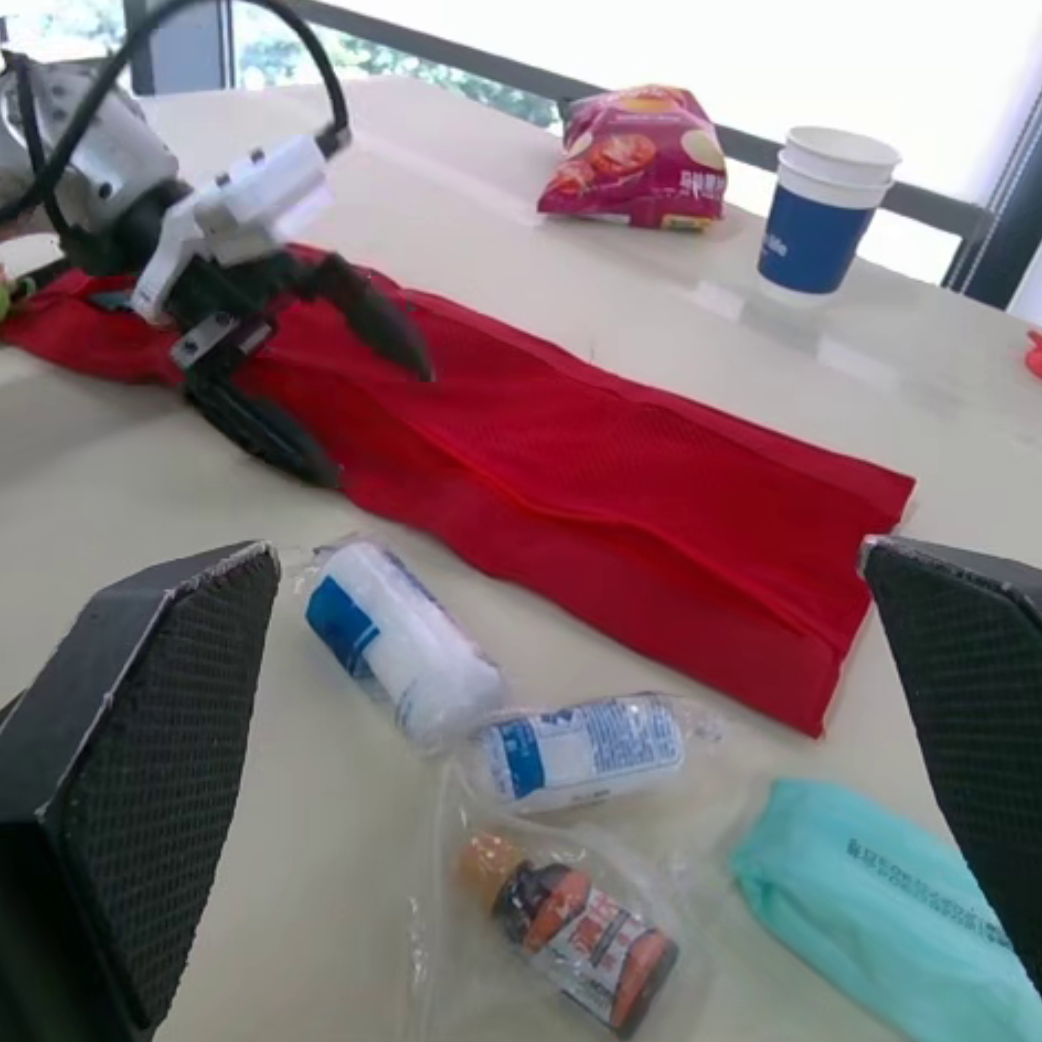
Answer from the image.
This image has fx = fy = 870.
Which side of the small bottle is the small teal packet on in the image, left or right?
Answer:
Right.
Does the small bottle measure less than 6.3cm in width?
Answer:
Yes.
